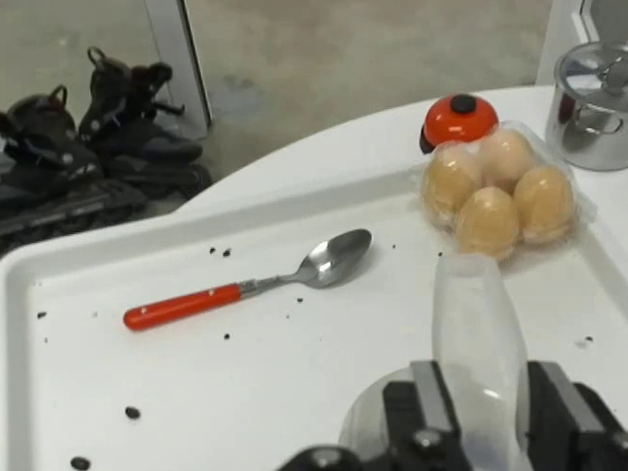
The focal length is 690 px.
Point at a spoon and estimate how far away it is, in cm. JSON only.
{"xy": [183, 306], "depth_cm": 50.3}
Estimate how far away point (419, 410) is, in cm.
14.4
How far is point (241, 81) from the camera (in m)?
1.87
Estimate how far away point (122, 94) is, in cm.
154.6
